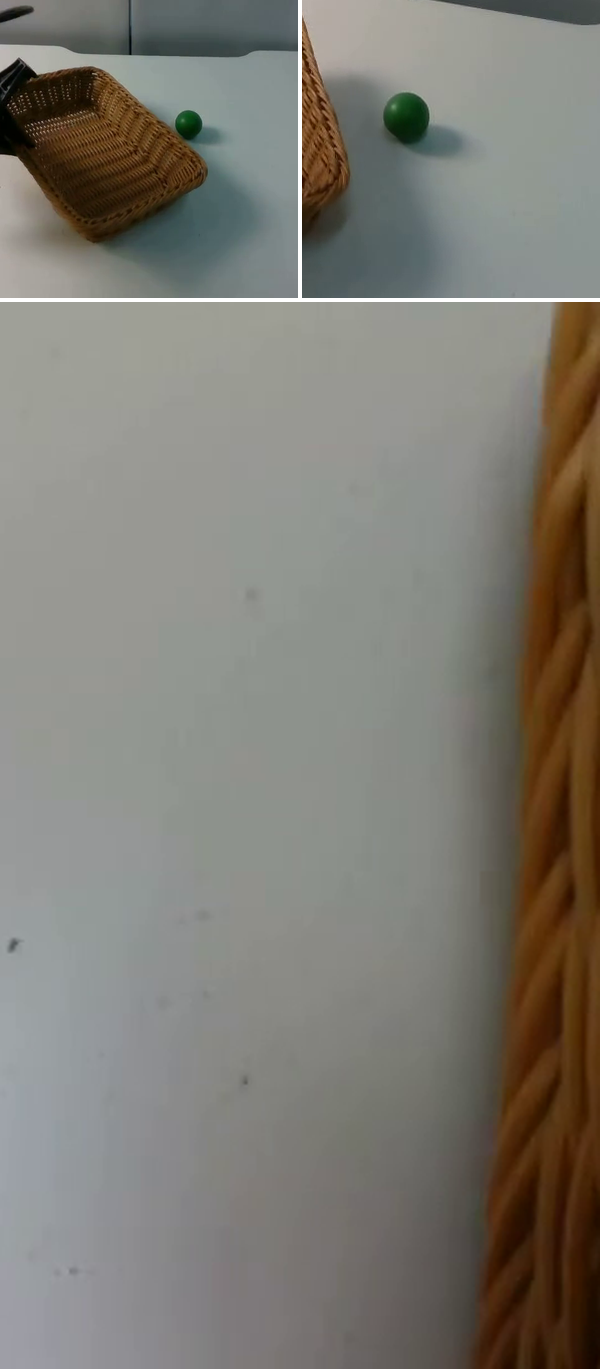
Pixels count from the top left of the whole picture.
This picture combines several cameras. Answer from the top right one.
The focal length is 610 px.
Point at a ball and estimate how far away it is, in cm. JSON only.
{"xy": [404, 115], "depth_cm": 56.1}
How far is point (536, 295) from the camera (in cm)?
46.9
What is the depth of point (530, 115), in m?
0.62
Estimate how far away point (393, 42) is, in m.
0.70
